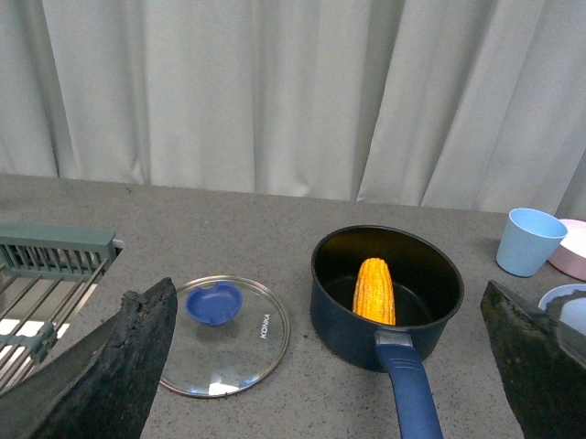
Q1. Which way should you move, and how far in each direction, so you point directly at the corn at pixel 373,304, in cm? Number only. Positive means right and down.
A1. +8, +21

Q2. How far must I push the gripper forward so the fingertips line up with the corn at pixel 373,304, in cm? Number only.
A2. 22

